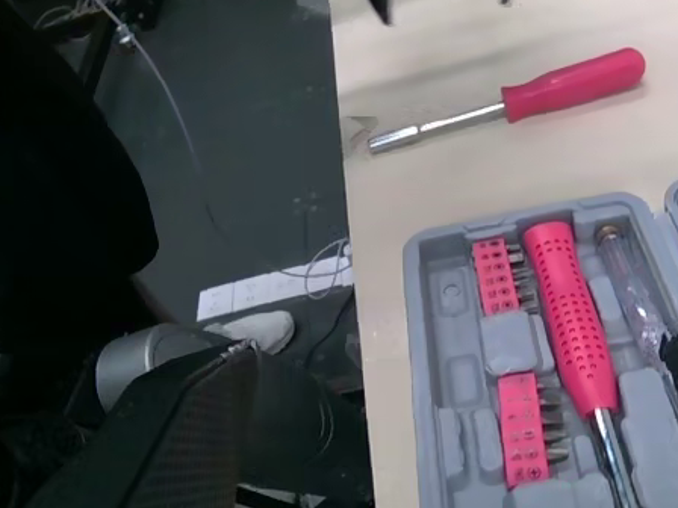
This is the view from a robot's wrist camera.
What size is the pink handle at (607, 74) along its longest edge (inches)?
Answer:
3.5 in
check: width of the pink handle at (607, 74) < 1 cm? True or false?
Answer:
false
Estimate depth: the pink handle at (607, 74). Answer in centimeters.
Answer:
36.1 cm
